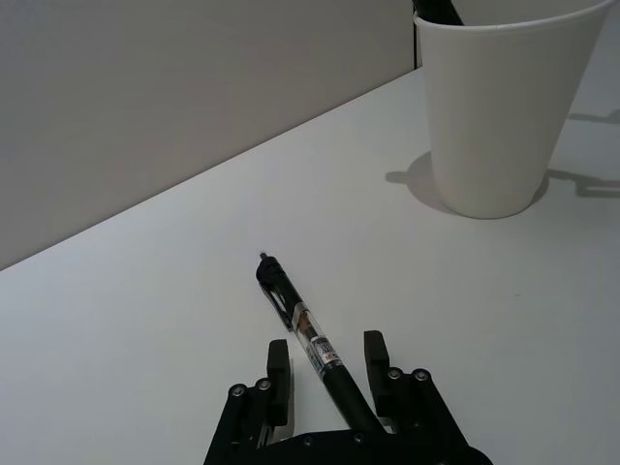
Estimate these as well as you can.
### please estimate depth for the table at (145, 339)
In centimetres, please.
21.7 centimetres.

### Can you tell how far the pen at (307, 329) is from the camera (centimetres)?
19.6 centimetres.

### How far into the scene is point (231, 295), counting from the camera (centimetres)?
23.2 centimetres.

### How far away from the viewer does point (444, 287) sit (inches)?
8.7 inches.

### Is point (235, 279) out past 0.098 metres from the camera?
Yep.

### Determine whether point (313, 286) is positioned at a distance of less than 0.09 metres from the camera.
Nope.

